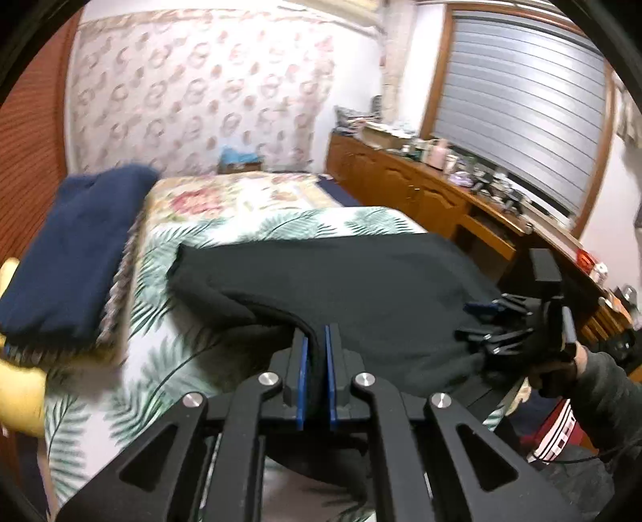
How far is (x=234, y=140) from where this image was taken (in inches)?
70.03

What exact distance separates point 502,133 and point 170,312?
199.1cm

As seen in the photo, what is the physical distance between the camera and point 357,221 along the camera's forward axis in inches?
19.03

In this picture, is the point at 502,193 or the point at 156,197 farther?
the point at 502,193

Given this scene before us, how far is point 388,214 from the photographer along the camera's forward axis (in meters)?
0.55

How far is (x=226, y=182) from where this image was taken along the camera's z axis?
48.74 inches

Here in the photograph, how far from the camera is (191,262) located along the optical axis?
26.1cm

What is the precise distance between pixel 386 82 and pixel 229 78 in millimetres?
1344

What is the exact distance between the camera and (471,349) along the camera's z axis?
24.1cm

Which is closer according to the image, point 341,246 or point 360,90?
point 341,246

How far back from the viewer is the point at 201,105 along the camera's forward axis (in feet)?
4.78

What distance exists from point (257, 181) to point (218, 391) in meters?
1.30

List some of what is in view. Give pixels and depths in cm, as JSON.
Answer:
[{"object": "palm-leaf sheet", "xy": [168, 361], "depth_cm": 18.5}, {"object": "black garment", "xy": [361, 289], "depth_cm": 31.0}]

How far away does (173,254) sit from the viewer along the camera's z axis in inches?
11.87

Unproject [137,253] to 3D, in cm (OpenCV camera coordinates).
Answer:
(-22.3, -1.7, 24.4)

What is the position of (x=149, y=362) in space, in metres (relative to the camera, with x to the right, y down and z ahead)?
(-0.157, 0.089, 0.177)

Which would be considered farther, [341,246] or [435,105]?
[435,105]

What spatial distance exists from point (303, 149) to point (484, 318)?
217.3 cm
